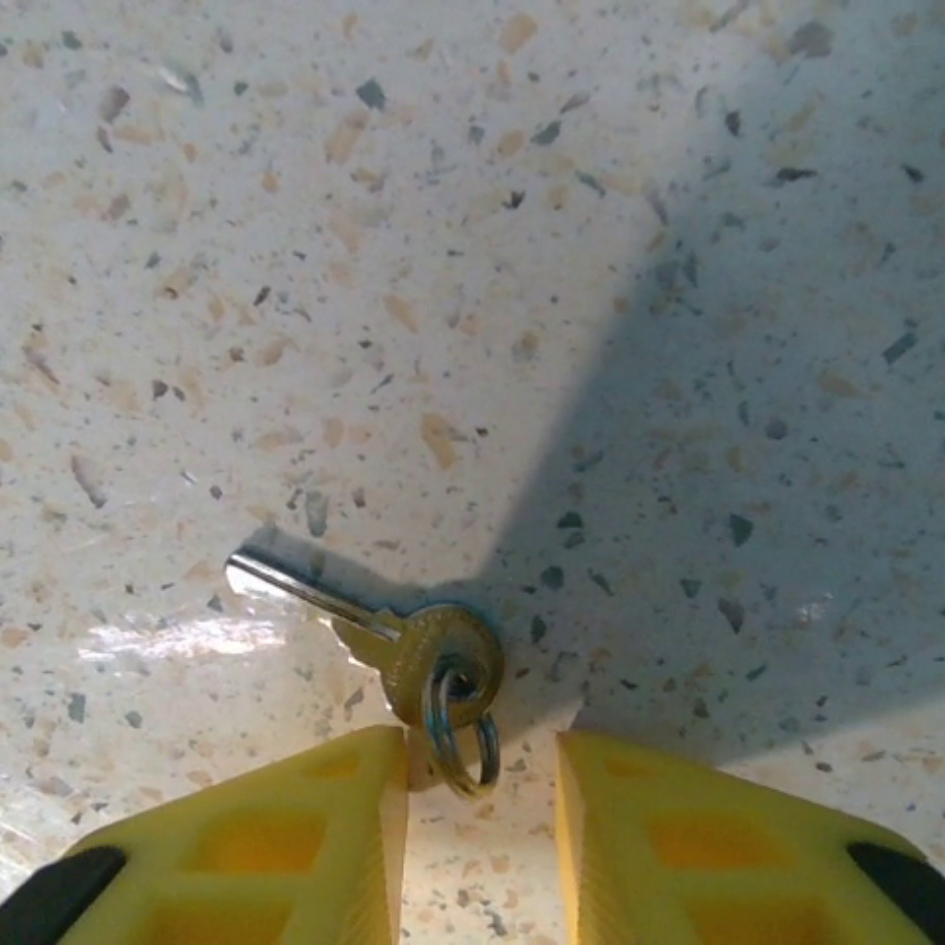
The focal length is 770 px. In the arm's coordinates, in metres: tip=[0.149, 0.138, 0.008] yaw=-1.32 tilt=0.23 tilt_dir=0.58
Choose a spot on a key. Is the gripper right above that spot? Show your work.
Key: pixel (371, 638)
Where the gripper would land: (478, 766)
Error right in the image ≈ -0.013 m
Error up in the image ≈ 0.017 m
Image right, in the arm's axes = (cos(yaw), sin(yaw)) = (cos(-1.32), sin(-1.32)) = (0.248, -0.969)
Image up, in the arm's axes = (-sin(yaw), cos(yaw)) = (0.969, 0.248)
Move = error right × image right + error up × image up = -0.013 × (0.248, -0.969) + 0.017 × (0.969, 0.248) = (0.013, 0.017) m
Goal = tip + move = (0.149, 0.138) + (0.013, 0.017) = (0.162, 0.155) m
Distance to move = √(0.013² + 0.017²) = 0.021 m
Lined up (within 0.02 m)? 0.021 ≥ 0.02, so no
